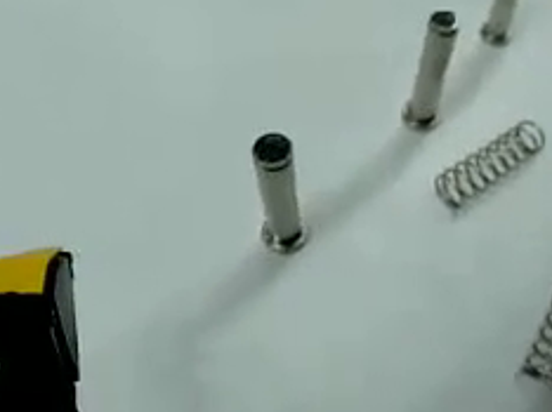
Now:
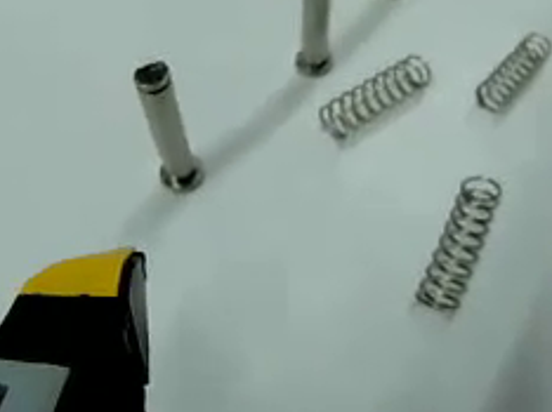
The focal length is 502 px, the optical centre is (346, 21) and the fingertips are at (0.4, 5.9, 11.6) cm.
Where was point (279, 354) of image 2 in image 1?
out of view
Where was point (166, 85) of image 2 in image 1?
[287, 164]
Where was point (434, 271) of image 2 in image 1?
[541, 345]
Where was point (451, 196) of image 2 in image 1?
out of view
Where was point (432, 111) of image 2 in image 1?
[541, 177]
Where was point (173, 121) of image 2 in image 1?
[288, 193]
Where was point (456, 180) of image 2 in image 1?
out of view
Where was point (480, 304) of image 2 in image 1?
out of view
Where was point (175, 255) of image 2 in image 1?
[278, 317]
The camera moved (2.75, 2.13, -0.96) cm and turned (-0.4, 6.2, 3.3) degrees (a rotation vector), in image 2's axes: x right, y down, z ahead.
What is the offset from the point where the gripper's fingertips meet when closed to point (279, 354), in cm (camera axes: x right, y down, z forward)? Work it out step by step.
In image 1: out of view, so can't triangulate
Estimated depth: about 13.3 cm
Right of the camera: about -2.1 cm
Down from the camera: about 10.6 cm
Offset = (right, down, depth) - fingertips = (-2.1, 10.6, 13.3) - (0.4, 5.9, 11.6) = (-2.5, 4.7, 1.7) cm
Would the fingertips close on that exact spot? no
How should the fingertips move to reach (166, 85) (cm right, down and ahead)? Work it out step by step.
In image 1: (287, 164)
Lens distortion: small
Without the rotation = (287, 164) rotated by (0.4, -6.2, -3.3) degrees = (240, 168)
Disparity in y = 168 - 85 = 83 px
Pixels from centre = 168 - 21 = 147 px
Depth = (focal length * move down - pixels from centre * move ahead) / disparity = (502 * 2.13 - 147 * (-0.96)) / 83 = (1069.26 - (-141.12)) / 83 = 1210.38 / 83 = 14.6 cm
Right of the camera: about -5.5 cm
Down from the camera: about 2.0 cm
Offset = (right, down, depth) - fingertips = (-5.5, 2.0, 14.6) - (0.4, 5.9, 11.6) = (-5.9, -3.9, 3.0) cm
Would the fingertips close on that exact spot? no
